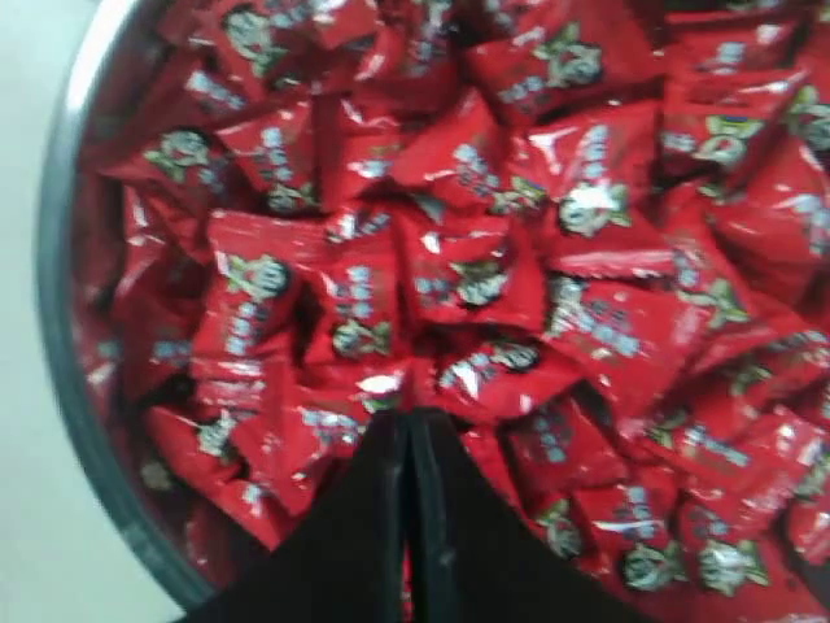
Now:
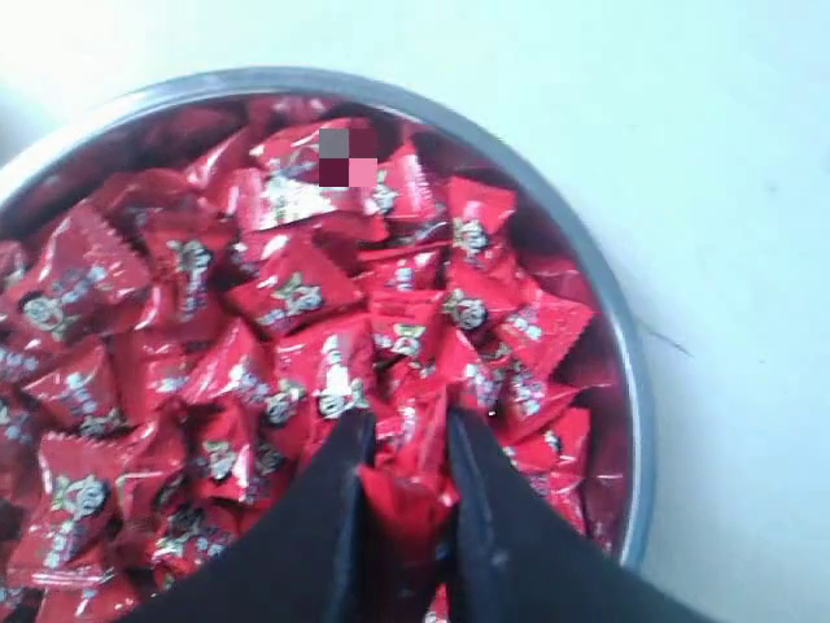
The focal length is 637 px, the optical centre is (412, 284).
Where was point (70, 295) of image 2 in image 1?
[283, 18]
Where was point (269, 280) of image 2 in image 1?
[531, 33]
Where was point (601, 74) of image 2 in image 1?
out of view
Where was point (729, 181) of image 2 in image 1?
out of view
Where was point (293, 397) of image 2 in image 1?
[528, 201]
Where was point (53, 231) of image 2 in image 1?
out of view
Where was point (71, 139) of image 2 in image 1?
out of view
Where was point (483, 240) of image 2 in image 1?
out of view
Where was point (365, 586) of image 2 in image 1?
on the gripper
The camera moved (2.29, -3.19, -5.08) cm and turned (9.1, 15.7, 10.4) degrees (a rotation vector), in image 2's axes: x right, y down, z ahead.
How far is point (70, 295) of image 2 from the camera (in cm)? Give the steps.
Match in image 1: (283, 18)
Lens distortion: small
With the camera's turn undone = (283, 18) rotated by (-9.1, -15.7, -10.4) degrees = (57, 154)
Parallax in y = 154 - 295 = -141 px
Pixels from centre = 154 - 284 = -130 px
Depth = (focal length · move down - pixels from centre · move ahead) / parallax = (637 · (-3.19) - (-130) · (-5.08)) / (-141) = (-2032.03 - 660.4) / (-141) = -2692.43 / (-141) = 19.1 cm
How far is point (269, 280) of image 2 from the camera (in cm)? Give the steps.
Match in image 1: (531, 33)
Lens distortion: small
With the camera's turn undone = (531, 33) rotated by (-9.1, -15.7, -10.4) degrees = (318, 144)
Parallax in y = 144 - 280 = -136 px
Pixels from centre = 144 - 284 = -140 px
Depth = (focal length · move down - pixels from centre · move ahead) / parallax = (637 · (-3.19) - (-140) · (-5.08)) / (-136) = (-2032.03 - 711.2) / (-136) = -2743.23 / (-136) = 20.2 cm
